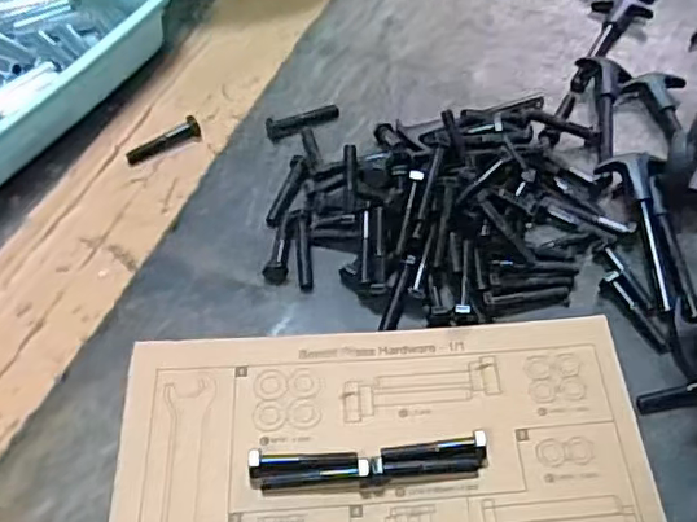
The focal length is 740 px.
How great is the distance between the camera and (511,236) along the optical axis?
511mm

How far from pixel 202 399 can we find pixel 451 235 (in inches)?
7.68

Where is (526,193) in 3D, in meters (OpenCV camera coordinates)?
(0.132, -0.050, 0.545)

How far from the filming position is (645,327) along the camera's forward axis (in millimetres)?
480

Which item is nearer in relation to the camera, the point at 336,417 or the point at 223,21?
the point at 336,417

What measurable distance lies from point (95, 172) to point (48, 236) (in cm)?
6.7

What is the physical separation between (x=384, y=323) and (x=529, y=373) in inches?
3.99

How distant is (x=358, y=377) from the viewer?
455 millimetres

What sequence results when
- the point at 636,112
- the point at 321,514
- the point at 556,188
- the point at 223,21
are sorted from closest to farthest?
the point at 321,514 → the point at 556,188 → the point at 636,112 → the point at 223,21

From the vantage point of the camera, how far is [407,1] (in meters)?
0.74

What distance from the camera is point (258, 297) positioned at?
511 millimetres

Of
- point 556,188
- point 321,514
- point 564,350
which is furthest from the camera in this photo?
point 556,188

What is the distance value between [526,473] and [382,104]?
1.125 ft

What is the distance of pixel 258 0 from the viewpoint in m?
0.75

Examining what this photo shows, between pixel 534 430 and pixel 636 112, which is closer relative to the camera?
pixel 534 430

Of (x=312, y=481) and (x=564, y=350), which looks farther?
(x=564, y=350)

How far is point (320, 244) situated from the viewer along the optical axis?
1.733 ft

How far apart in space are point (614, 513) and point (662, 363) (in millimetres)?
115

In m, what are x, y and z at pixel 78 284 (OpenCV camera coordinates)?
(-0.185, 0.017, 0.531)

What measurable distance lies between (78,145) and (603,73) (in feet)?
1.43

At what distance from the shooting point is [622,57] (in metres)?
0.68

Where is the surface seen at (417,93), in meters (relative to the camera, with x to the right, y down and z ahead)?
(0.060, -0.142, 0.642)

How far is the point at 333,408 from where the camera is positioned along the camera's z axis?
0.44 meters
